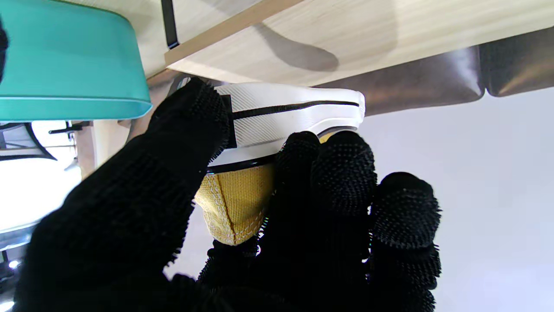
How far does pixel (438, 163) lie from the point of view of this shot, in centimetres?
29.5 centimetres
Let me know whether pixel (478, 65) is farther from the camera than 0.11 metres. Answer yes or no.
Yes
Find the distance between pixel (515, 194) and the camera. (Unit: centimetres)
24.8 centimetres
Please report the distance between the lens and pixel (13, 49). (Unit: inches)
11.5 inches
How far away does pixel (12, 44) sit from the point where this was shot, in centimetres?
29.2 centimetres
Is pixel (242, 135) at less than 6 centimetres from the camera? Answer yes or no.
No
